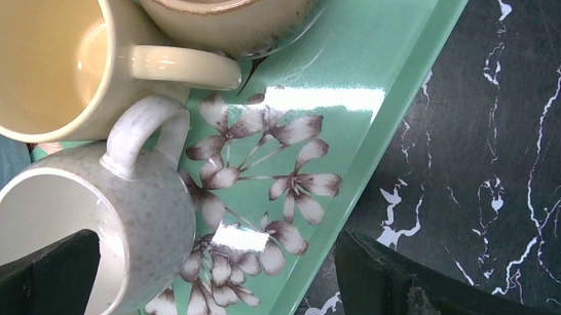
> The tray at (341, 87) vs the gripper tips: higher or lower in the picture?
The tray at (341, 87) is higher in the picture.
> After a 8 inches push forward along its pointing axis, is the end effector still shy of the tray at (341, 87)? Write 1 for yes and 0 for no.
0
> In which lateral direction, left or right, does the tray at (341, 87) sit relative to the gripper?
The tray at (341, 87)? right.
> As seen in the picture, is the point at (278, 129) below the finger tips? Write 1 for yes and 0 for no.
0.
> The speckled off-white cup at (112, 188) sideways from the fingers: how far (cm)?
Approximately 4.8 centimeters to the left.
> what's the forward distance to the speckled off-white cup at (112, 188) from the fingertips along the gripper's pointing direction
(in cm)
That'd be 3.5 centimeters.
